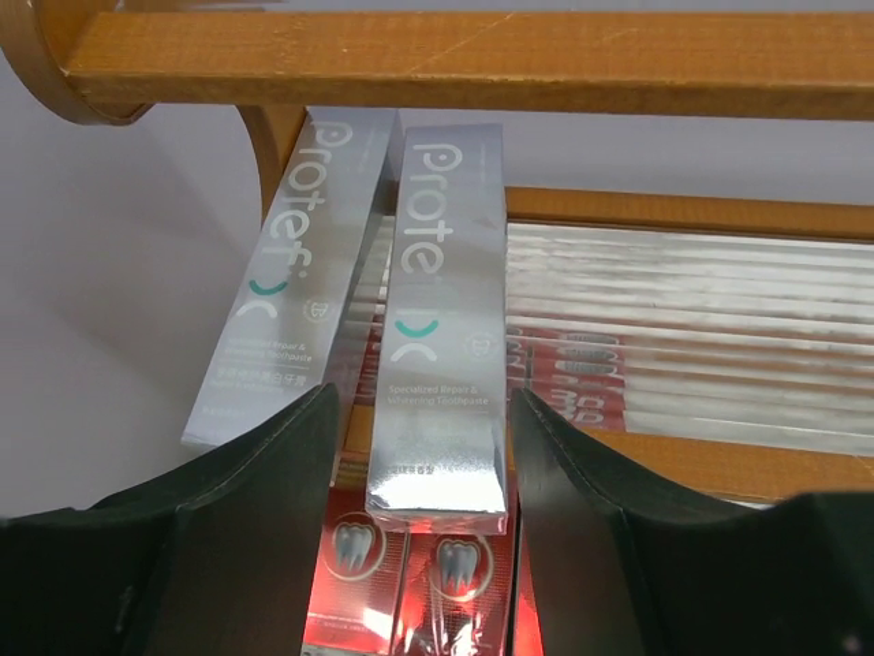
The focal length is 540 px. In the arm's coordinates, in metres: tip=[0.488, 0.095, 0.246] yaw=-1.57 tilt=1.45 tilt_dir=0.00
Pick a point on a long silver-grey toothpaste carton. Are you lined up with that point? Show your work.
Long silver-grey toothpaste carton: at (439, 457)
Where the gripper would land if lowered vertically: (425, 435)
Gap right in the picture ≈ 0.004 m
Gap up in the picture ≈ -0.007 m
Picture right, in the arm's axes = (cos(yaw), sin(yaw)) = (cos(-1.57), sin(-1.57)) = (0.001, -1.000)
Picture up, in the arm's axes = (-sin(yaw), cos(yaw)) = (1.000, 0.001)
Move = gap right × picture right + gap up × picture up = 0.004 × (0.001, -1.000) + (-0.007) × (1.000, 0.001) = (-0.007, -0.004) m
Target = tip + move = (0.488, 0.095) + (-0.007, -0.004) = (0.481, 0.091) m
Length of the move = √((-0.007)² + (-0.004)²) = 0.008 m
Lined up (within 0.02 m)? 0.008 < 0.02, so yes
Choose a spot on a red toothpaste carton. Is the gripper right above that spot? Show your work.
Red toothpaste carton: at (456, 593)
Where the gripper would land if lowered vertically: (425, 435)
Gap right in the picture ≈ 0.003 m
Gap up in the picture ≈ -0.029 m
Picture right, in the arm's axes = (cos(yaw), sin(yaw)) = (cos(-1.57), sin(-1.57)) = (0.001, -1.000)
Picture up, in the arm's axes = (-sin(yaw), cos(yaw)) = (1.000, 0.001)
Move = gap right × picture right + gap up × picture up = 0.003 × (0.001, -1.000) + (-0.029) × (1.000, 0.001) = (-0.029, -0.003) m
Target = tip + move = (0.488, 0.095) + (-0.029, -0.003) = (0.459, 0.092) m
Length of the move = √((-0.029)² + (-0.003)²) = 0.029 m
Lined up (within 0.02 m)? 0.029 ≥ 0.02, so no
